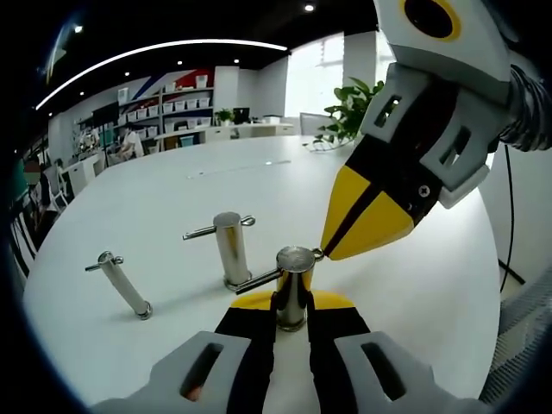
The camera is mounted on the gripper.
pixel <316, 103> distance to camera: 3.217 m
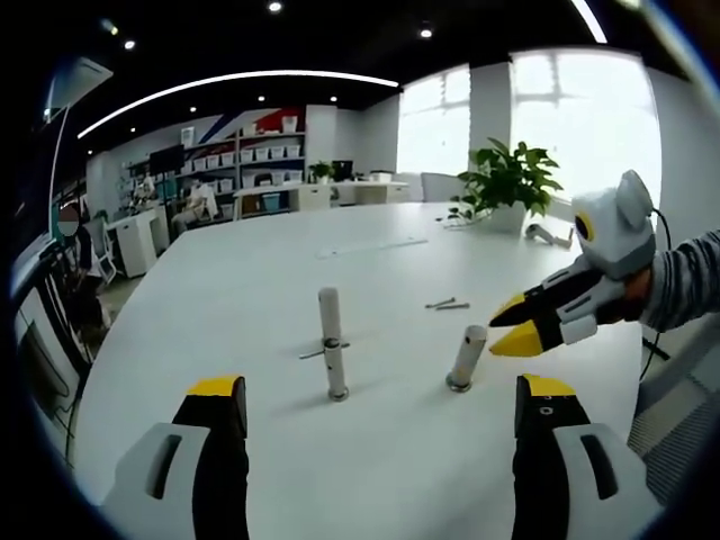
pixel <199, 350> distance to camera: 0.216 m
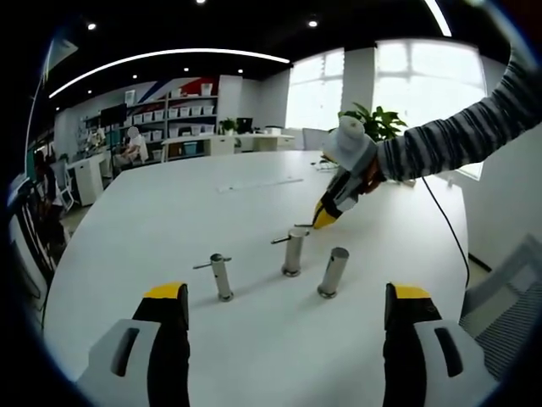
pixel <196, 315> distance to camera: 0.154 m
